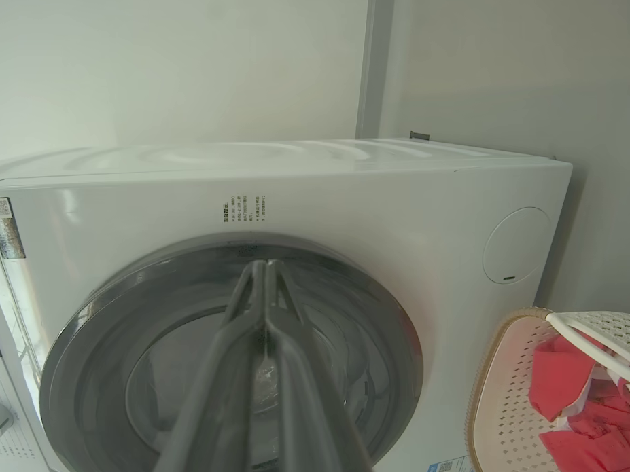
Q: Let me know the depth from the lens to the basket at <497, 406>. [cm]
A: Close to 49.0 cm.
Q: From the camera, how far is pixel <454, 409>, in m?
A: Maybe 0.564 m.
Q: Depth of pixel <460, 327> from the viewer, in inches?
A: Somewhere near 20.0 in.
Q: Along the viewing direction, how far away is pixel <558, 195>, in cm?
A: It's 48.0 cm away.
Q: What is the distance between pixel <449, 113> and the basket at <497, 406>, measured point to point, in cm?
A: It comes to 56.8 cm.
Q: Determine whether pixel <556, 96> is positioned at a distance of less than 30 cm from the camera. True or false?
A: False
